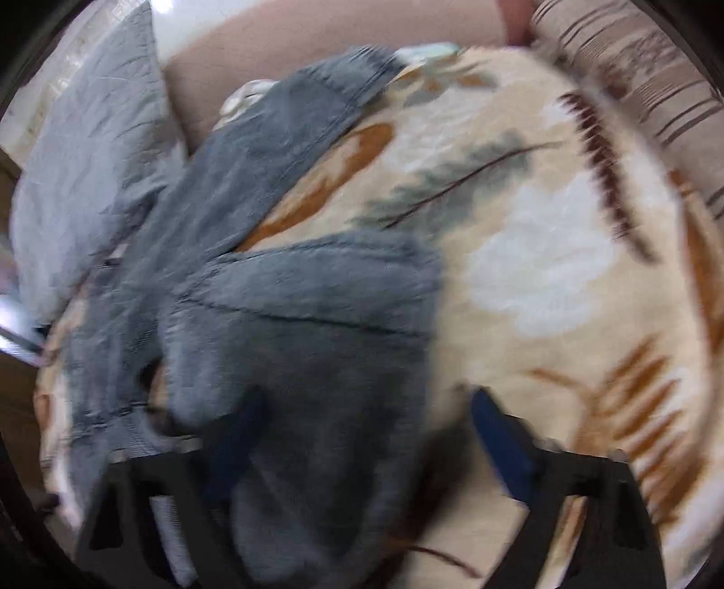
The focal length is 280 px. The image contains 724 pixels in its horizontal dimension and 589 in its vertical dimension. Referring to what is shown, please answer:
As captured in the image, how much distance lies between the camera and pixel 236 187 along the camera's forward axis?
215 millimetres

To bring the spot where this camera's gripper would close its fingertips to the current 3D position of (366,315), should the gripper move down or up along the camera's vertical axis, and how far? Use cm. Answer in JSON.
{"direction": "up", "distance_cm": 3.5}

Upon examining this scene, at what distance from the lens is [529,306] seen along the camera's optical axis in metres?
0.130

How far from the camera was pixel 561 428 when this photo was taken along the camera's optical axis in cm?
10.2

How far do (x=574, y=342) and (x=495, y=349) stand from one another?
0.150ft

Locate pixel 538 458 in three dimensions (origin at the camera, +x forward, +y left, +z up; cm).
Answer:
(6.2, -5.0, -4.3)

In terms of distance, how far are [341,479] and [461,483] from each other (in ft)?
0.185

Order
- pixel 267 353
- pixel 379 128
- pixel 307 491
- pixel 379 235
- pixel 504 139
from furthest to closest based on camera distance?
pixel 379 128 > pixel 504 139 > pixel 379 235 > pixel 267 353 > pixel 307 491

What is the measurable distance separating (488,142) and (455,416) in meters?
0.203

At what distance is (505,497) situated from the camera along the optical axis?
0.098 metres

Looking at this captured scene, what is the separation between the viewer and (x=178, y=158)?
0.926 feet

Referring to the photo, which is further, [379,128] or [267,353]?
[379,128]

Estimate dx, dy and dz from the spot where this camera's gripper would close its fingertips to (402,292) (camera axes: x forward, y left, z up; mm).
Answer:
(5, -16, 45)

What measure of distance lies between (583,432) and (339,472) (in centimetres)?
11.8

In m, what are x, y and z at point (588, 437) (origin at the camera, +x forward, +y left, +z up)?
(0.094, -0.109, -0.062)

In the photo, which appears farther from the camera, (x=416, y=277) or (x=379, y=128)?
(x=379, y=128)

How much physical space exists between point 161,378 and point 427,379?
0.192 metres

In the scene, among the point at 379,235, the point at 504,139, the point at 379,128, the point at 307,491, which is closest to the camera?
the point at 307,491

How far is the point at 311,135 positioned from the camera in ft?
0.716

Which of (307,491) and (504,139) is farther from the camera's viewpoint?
(504,139)

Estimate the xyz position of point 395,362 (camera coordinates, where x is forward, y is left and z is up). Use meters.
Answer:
(0.119, -0.012, -0.022)

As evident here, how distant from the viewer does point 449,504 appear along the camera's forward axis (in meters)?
0.104

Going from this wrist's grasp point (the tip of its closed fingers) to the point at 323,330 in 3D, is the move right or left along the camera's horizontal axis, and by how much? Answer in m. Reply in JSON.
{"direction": "left", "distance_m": 0.021}

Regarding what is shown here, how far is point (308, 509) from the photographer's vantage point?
9.1 cm

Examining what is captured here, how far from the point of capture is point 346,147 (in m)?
0.218

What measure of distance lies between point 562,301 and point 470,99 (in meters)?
0.224

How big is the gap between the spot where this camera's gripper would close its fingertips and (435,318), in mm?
50
